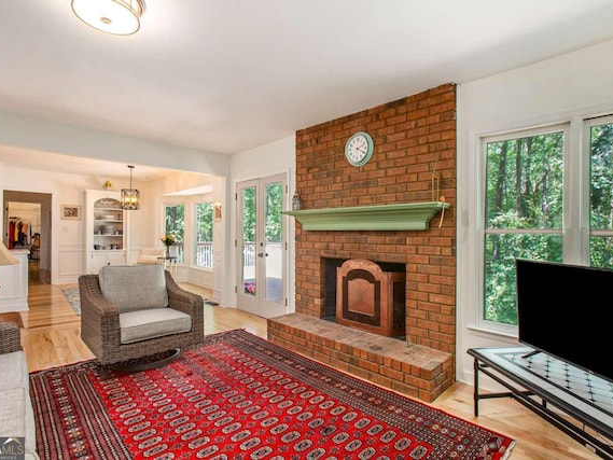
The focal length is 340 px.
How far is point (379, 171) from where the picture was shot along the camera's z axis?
131 inches

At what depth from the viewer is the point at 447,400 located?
8.23 feet

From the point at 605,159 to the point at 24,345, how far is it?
5.34m

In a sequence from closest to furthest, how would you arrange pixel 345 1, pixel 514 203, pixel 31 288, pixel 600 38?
pixel 345 1, pixel 600 38, pixel 514 203, pixel 31 288

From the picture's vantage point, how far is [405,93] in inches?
120

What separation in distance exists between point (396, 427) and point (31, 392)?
261 cm

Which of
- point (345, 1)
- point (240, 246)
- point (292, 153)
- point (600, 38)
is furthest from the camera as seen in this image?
point (240, 246)

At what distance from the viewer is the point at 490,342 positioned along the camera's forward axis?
269cm

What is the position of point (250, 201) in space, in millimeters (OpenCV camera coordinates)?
(-855, -427, 5153)

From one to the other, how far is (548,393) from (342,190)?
2469mm

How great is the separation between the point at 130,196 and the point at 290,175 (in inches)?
158

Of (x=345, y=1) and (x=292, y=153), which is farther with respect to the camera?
(x=292, y=153)

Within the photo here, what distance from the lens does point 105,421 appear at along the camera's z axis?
6.98 feet

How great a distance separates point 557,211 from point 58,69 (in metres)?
3.88

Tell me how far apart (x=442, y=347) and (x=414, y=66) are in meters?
2.25

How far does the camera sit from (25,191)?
272 inches

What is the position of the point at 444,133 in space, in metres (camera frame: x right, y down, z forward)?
(1.16, -0.82, 2.88)

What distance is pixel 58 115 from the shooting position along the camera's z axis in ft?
11.8

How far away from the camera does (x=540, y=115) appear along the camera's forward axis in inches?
97.9

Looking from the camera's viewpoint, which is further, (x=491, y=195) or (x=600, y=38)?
(x=491, y=195)

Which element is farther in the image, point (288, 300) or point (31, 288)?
point (31, 288)

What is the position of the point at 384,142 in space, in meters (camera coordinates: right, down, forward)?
(0.75, -0.84, 3.30)

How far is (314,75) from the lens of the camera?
107 inches
